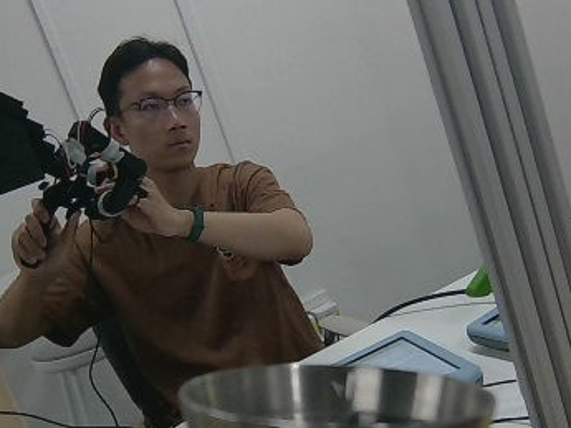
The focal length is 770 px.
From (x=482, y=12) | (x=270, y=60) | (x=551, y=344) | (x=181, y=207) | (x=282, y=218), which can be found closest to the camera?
(x=482, y=12)

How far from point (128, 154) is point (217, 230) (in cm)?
31.2

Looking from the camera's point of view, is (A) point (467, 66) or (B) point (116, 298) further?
(B) point (116, 298)

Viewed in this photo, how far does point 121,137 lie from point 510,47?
1.134 m

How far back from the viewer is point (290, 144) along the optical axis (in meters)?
2.635

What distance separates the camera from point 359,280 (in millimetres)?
2774

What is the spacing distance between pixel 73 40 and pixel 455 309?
152.9 cm

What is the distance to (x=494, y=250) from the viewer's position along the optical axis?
0.520 m

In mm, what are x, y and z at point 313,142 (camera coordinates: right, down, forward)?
(96, -244, 2680)

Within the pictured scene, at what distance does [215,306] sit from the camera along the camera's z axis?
1543 mm

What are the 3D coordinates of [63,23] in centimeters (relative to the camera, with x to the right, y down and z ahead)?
(-65.0, -55.7, 227.4)

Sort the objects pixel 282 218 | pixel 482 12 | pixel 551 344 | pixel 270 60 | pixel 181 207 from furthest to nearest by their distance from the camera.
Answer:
pixel 270 60, pixel 181 207, pixel 282 218, pixel 551 344, pixel 482 12

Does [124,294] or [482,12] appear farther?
[124,294]

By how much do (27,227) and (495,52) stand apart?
2.735 ft

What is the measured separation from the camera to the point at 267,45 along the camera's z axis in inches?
101.82

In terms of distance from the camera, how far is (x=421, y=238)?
2.885 metres

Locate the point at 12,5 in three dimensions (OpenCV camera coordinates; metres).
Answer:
(-0.782, -0.596, 2.219)

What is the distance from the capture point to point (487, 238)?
0.522m

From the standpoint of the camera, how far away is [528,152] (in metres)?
0.516

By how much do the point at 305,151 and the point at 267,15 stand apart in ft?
1.524

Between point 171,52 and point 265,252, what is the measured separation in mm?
455

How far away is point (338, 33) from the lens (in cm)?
271.1

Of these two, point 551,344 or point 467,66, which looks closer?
point 467,66
